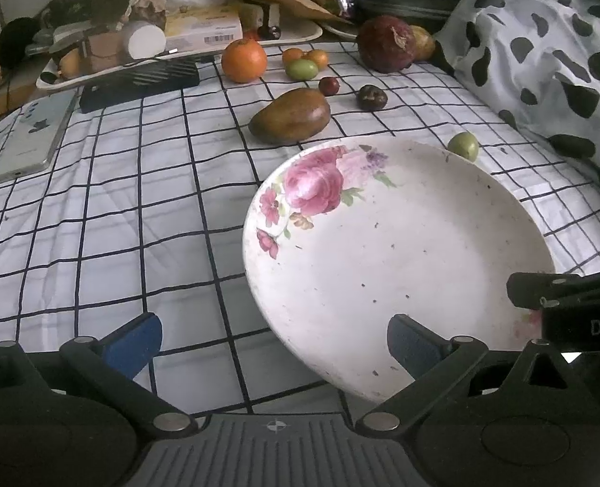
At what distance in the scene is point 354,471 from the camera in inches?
1.90

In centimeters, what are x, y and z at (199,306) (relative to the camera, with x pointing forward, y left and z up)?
(19.8, 5.8, -3.7)

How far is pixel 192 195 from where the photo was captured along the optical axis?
0.832 ft

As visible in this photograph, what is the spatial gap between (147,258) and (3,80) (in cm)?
82.4

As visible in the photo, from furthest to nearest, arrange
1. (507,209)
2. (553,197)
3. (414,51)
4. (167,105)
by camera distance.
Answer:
(414,51), (167,105), (553,197), (507,209)

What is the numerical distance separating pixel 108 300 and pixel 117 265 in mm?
27

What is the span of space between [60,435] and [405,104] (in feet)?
1.291

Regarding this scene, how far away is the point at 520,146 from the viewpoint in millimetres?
335

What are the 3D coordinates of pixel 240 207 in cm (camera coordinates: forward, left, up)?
(24.8, 4.2, 2.6)

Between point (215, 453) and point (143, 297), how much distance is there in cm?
16.7

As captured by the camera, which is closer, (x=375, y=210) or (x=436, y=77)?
(x=375, y=210)

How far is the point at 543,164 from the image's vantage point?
1.040 ft

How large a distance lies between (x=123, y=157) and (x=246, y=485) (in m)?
0.299

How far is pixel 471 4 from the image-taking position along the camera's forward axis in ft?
1.279

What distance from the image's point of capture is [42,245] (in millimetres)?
212

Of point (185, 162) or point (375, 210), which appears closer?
point (375, 210)

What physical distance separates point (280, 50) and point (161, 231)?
32.6 cm

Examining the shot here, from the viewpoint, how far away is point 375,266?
0.217m

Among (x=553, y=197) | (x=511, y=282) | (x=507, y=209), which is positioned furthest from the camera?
(x=553, y=197)

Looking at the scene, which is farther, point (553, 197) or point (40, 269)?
point (553, 197)

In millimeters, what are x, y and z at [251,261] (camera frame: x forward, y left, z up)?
(182, 25, -10)

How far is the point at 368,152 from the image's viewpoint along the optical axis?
0.260 m

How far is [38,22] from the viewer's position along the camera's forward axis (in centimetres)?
54.2
